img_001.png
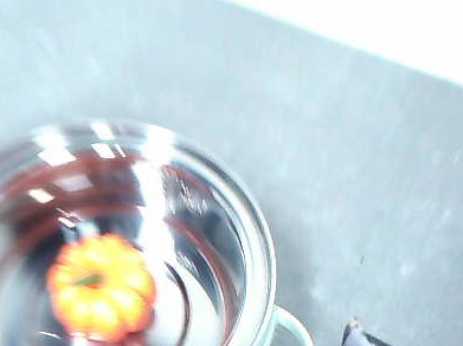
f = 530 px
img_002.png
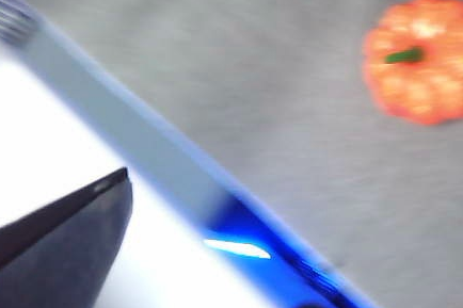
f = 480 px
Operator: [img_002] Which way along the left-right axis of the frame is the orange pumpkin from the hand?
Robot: right
